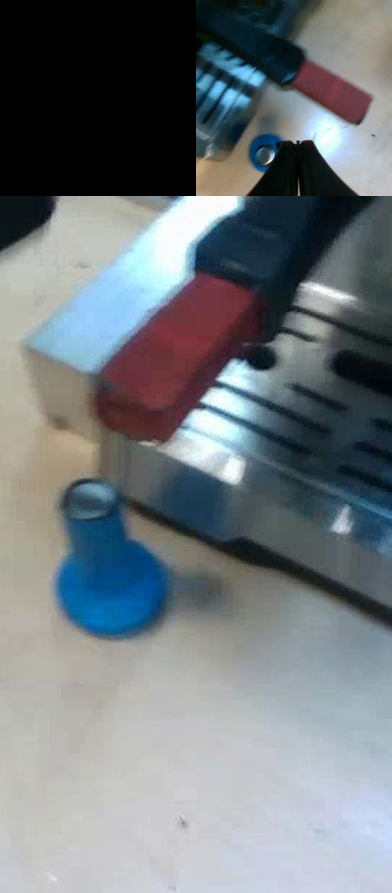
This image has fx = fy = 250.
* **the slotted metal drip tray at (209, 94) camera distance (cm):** 28.1
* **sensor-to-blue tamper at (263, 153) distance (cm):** 26.1
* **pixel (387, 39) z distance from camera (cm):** 36.1
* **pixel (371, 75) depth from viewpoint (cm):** 35.2
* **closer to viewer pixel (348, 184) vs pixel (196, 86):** pixel (196, 86)
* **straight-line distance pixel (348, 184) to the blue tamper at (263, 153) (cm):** 13.5
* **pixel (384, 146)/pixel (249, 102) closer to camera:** pixel (249, 102)
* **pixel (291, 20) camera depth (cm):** 30.4
